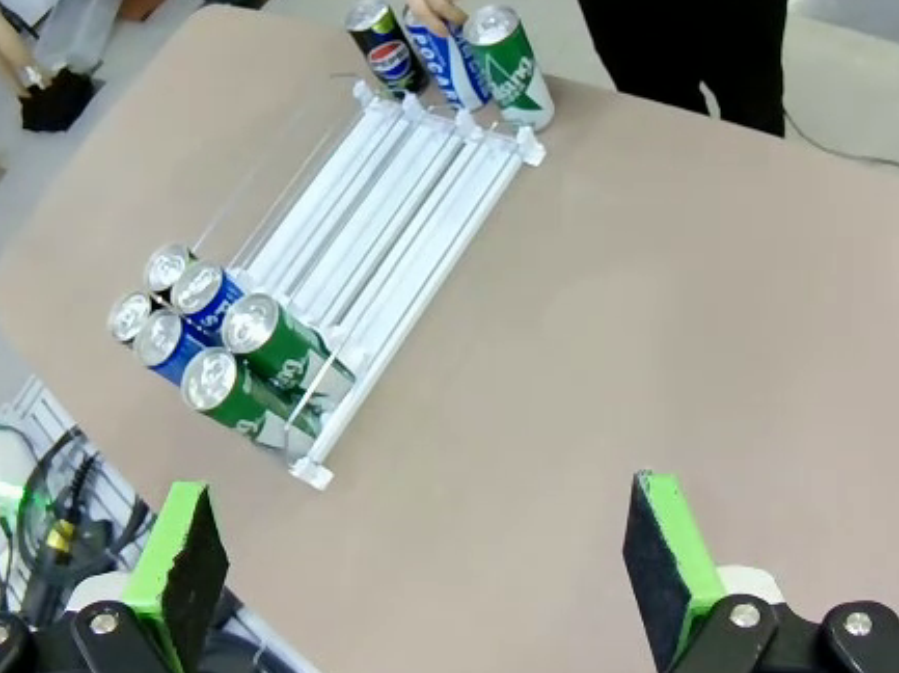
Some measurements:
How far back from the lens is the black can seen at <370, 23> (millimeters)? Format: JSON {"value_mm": 752}
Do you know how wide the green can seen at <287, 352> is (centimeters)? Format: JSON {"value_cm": 5.3}
